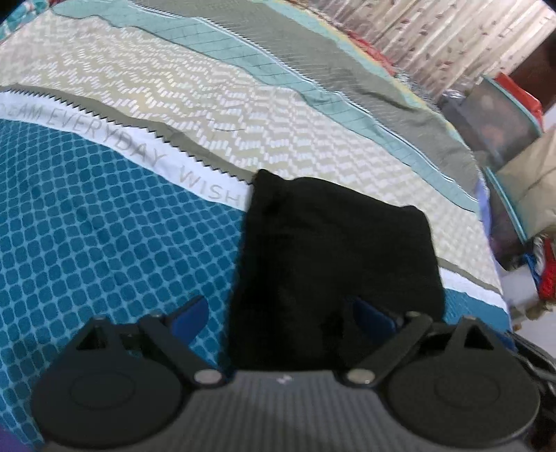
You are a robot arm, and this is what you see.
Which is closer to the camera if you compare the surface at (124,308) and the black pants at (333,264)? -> surface at (124,308)
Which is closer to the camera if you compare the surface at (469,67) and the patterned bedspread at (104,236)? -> patterned bedspread at (104,236)
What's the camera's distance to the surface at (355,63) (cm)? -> 55.3
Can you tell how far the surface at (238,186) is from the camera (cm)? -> 25.1
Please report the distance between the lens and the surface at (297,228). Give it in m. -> 0.194
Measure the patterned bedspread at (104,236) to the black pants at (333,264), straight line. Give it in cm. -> 16.7
